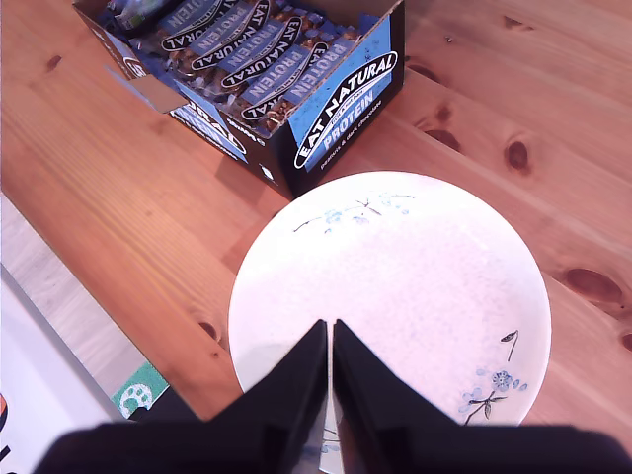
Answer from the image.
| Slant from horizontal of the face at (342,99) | 88 deg |
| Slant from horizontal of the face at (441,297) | 1 deg |
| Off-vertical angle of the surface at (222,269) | 90 deg |
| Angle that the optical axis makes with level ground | 63 deg |
